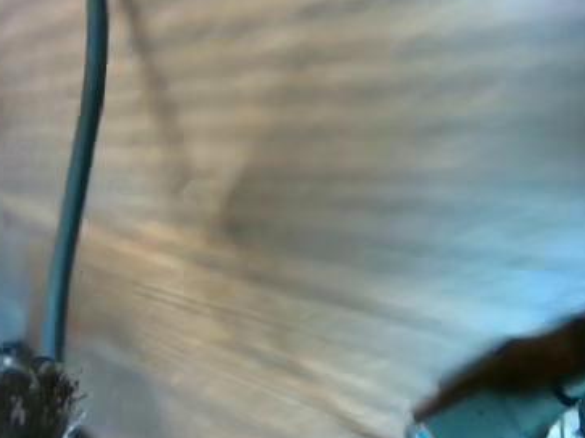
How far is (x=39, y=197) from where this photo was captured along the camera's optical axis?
17.7 cm

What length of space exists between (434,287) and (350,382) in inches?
1.70

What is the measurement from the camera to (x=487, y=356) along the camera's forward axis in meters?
0.104

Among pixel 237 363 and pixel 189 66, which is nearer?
pixel 189 66

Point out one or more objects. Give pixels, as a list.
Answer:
- strand [81, 119]

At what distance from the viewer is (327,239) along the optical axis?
113mm

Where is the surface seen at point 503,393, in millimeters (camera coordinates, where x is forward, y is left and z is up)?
(105, -43, -36)

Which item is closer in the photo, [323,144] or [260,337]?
[323,144]

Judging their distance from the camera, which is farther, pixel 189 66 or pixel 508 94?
pixel 189 66

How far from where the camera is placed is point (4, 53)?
14.6 centimetres

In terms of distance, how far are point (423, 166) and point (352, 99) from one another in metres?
0.017

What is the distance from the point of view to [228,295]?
0.472 feet

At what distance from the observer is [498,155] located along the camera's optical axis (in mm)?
82

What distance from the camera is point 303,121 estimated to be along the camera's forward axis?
101 mm

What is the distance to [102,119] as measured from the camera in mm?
137

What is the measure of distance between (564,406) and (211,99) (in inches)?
3.69

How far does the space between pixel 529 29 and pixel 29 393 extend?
0.093 meters

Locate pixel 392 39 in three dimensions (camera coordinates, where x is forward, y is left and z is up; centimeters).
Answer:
(8.2, -1.6, 2.9)
